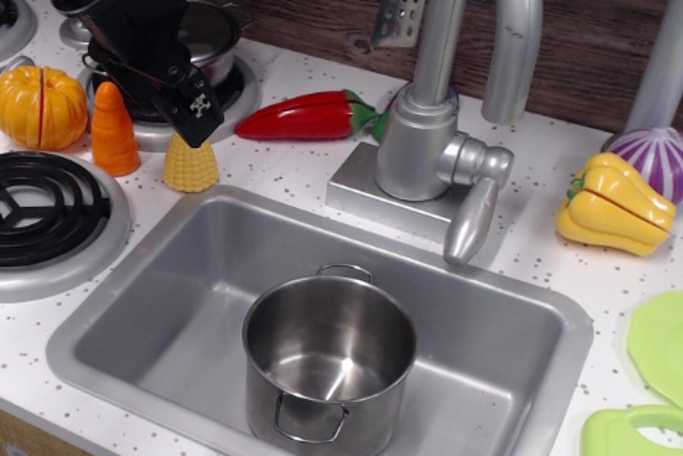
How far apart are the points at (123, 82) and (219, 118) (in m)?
0.065
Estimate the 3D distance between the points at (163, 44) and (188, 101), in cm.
3.3
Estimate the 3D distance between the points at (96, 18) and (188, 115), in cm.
7.0
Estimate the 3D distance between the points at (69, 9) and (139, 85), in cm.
10.3
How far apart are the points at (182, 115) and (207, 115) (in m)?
0.028
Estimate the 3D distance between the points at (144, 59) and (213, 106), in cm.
5.1
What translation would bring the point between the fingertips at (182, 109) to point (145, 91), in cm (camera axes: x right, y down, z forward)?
-2.3, -1.3, 1.1
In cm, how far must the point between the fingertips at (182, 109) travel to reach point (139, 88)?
3.0
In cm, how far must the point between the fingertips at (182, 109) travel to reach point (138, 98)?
3.1
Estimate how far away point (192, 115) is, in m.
0.485
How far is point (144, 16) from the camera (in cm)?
46.3
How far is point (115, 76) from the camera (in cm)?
52.5
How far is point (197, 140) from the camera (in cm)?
50.3
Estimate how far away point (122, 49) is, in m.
0.465
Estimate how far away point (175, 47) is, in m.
0.465
